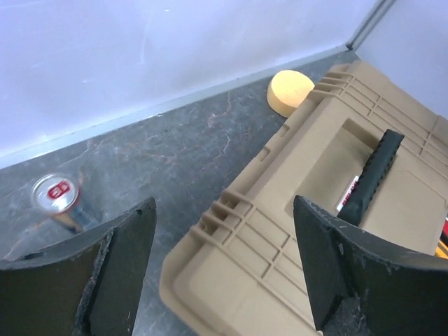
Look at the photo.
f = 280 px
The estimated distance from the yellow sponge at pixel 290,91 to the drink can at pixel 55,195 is 49 centimetres.
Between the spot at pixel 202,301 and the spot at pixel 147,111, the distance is 42 centimetres.
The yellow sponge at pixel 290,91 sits 60 centimetres from the camera.
